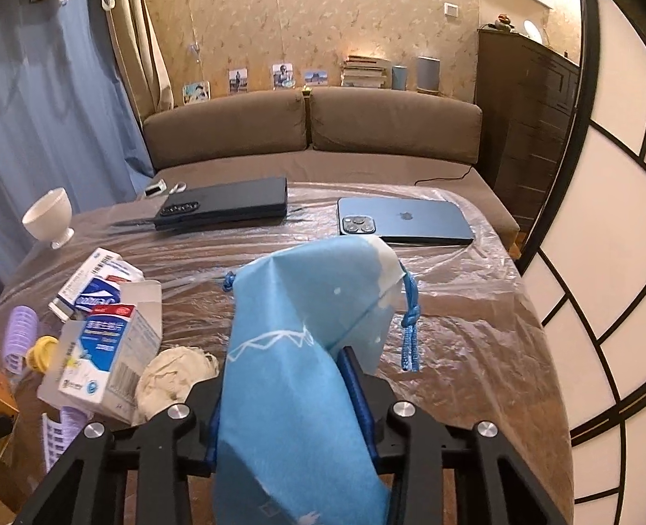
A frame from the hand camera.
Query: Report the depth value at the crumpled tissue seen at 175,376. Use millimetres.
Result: It's 154 mm away.
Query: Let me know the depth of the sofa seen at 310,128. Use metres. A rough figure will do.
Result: It's 1.47 m away.
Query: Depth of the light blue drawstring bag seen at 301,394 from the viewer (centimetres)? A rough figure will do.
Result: The depth is 7 cm.
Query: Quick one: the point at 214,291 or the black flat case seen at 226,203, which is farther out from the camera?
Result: The black flat case seen at 226,203 is farther.
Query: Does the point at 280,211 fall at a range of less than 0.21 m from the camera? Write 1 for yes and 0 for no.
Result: 0
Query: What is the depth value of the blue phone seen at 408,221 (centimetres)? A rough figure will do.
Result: Its depth is about 29 cm.
